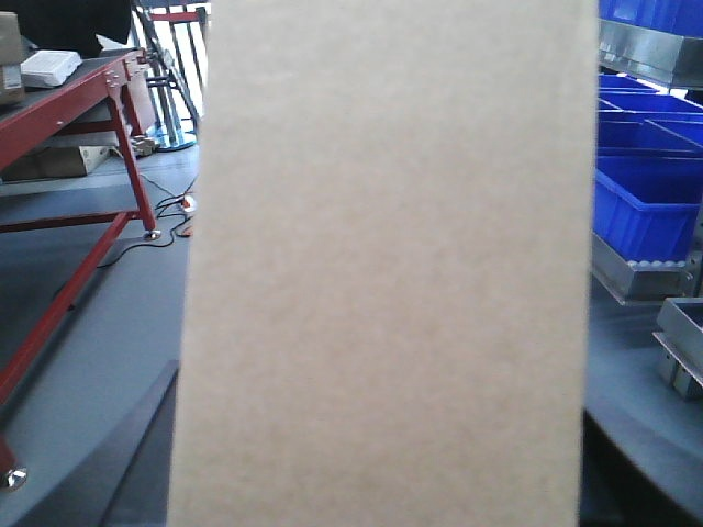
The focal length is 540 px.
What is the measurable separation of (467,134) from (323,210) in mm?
22

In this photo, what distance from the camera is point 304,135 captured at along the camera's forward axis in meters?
0.074

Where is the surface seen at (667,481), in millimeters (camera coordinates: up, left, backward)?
(-30, -40, -69)

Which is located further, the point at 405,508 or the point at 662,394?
the point at 662,394

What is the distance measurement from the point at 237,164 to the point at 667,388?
1564mm

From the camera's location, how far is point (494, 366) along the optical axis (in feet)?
0.238

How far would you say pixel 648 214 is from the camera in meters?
1.330

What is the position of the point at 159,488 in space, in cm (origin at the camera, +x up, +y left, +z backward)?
(-3.5, 2.7, -7.9)

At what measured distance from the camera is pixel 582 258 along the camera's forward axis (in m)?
0.071

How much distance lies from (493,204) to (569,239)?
0.011 meters

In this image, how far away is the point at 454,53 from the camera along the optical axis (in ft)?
0.244

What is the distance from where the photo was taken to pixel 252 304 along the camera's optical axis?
0.074 m

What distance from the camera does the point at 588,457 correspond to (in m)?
0.087

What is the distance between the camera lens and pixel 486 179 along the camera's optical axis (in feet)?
0.240

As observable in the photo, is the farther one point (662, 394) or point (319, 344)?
point (662, 394)

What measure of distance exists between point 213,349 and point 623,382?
1528mm

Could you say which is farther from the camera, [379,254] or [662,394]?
[662,394]

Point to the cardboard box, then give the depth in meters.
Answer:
[386,275], 0.073 meters
